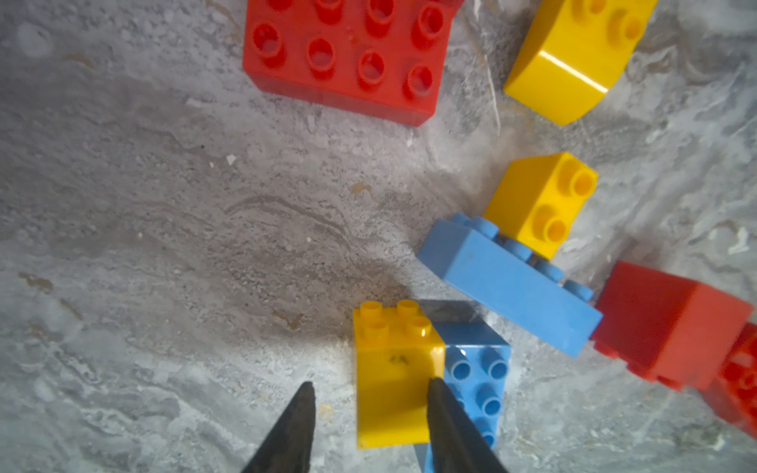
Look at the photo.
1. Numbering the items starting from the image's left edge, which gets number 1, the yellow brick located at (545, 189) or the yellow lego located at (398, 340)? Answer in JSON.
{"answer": "the yellow lego"}
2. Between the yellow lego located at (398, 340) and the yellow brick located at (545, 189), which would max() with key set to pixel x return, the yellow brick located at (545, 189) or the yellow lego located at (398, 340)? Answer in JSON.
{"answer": "the yellow brick"}
